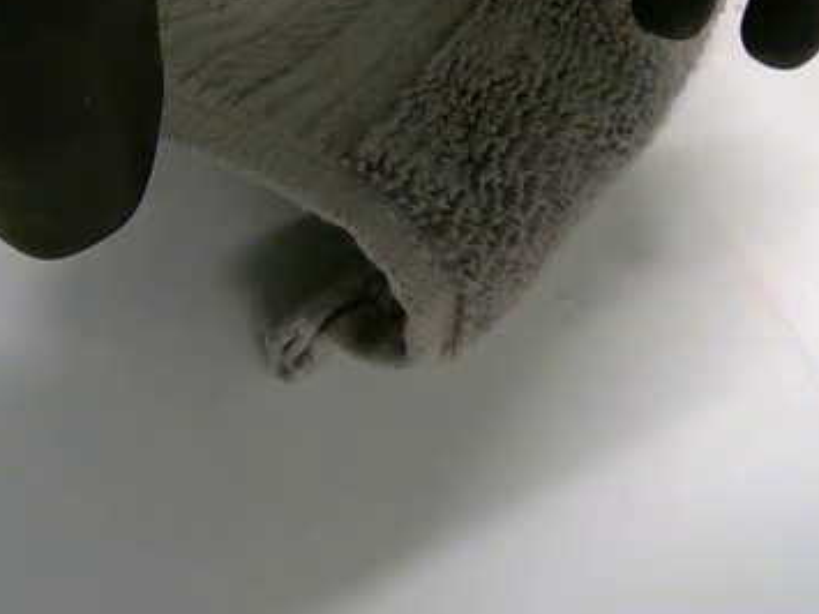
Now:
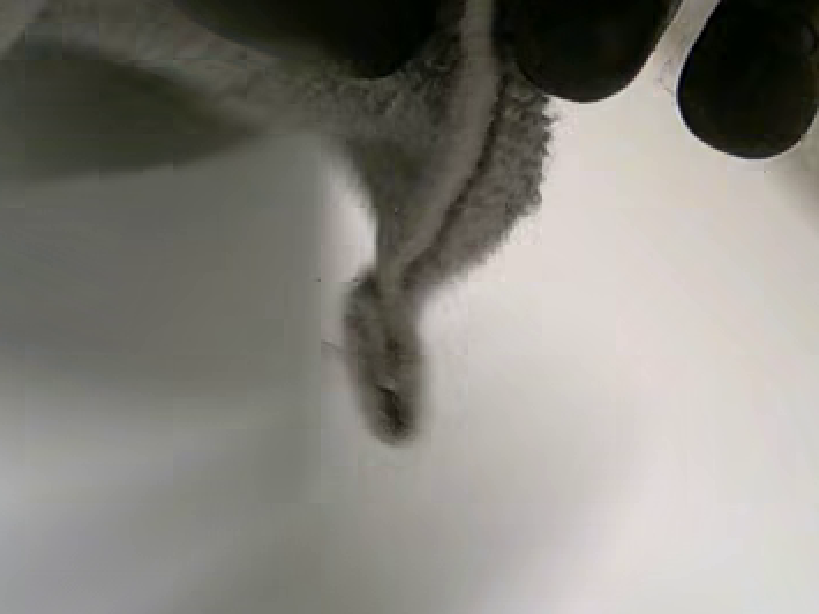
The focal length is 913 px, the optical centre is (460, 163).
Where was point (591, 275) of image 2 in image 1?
out of view
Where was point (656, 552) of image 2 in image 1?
out of view
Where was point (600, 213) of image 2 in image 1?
out of view
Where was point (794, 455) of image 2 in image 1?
out of view
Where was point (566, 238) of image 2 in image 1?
out of view
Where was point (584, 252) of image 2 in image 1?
out of view
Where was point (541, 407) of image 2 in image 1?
out of view
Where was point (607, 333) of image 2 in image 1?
out of view
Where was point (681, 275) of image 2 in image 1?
out of view
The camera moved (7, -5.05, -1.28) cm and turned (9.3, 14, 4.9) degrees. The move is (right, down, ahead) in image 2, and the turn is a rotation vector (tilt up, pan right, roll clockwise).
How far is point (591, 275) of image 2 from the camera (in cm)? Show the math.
In image 1: out of view, so can't triangulate
Depth ≈ 47.4 cm
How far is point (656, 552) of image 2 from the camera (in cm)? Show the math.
In image 1: out of view, so can't triangulate
Depth ≈ 36.9 cm
